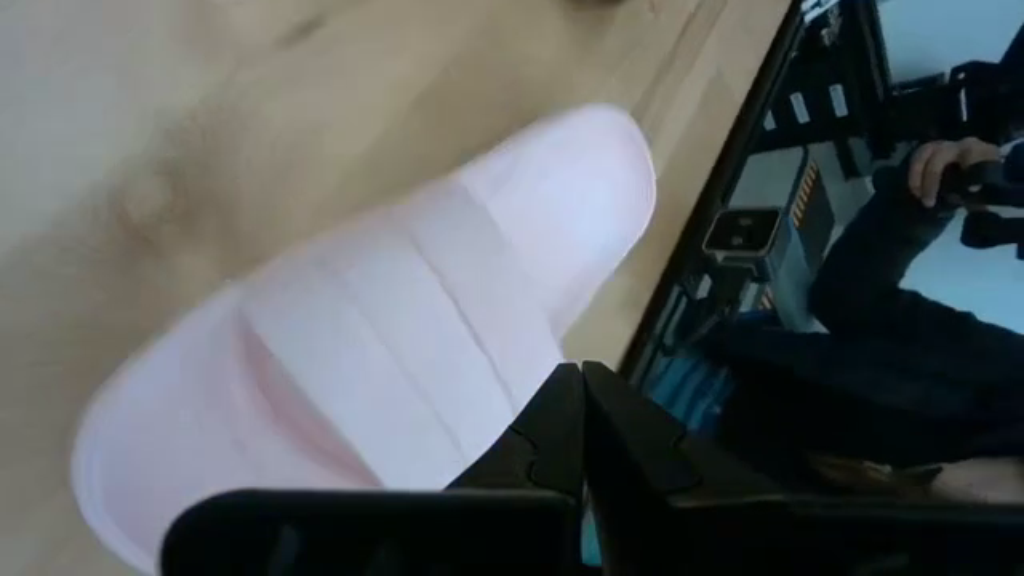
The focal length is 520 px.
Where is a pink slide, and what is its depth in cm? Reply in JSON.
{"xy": [346, 375], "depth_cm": 13.4}
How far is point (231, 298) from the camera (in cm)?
14.5
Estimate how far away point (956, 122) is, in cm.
58.0
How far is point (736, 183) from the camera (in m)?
0.39
